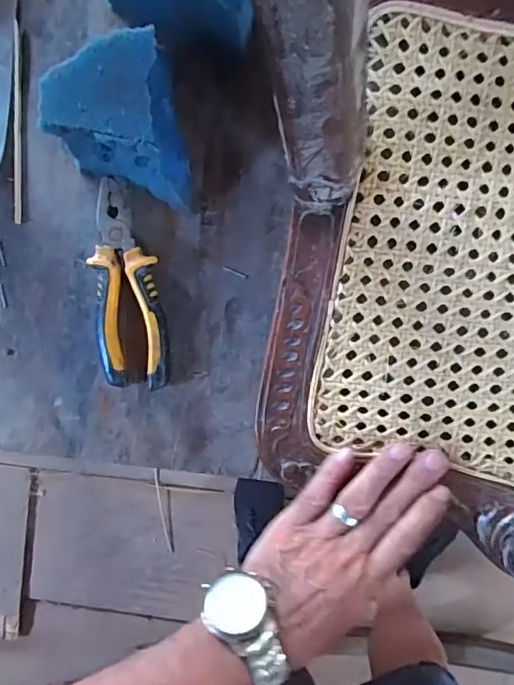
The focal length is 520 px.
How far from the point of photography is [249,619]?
13.37 inches

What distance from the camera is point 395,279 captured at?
36.6 centimetres

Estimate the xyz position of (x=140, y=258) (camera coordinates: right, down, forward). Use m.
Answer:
(-0.089, -0.064, 0.397)

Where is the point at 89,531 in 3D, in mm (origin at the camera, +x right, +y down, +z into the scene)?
(-369, 415, 1145)

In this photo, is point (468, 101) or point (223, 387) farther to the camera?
point (223, 387)

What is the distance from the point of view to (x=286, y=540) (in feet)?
1.191

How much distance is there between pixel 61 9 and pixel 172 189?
0.174m

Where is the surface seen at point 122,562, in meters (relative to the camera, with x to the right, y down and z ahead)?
(-0.295, 0.480, 1.138)

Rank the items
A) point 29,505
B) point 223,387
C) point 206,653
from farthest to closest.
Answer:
point 29,505, point 223,387, point 206,653

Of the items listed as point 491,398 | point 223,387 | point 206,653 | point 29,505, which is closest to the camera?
point 206,653

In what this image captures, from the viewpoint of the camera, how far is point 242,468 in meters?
0.416

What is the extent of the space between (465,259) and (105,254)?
26.4 cm

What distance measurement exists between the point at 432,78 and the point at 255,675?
0.409 metres

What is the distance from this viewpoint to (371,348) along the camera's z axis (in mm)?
372

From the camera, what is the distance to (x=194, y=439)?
0.420 m

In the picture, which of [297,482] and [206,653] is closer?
[206,653]

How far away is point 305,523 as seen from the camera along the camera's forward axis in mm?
363

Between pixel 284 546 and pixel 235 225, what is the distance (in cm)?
24.2

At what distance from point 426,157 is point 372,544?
266 millimetres

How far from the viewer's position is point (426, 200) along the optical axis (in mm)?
359

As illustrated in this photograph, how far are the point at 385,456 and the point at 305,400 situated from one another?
68mm

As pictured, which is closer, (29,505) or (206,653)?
(206,653)

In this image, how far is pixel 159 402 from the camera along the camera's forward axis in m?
0.419
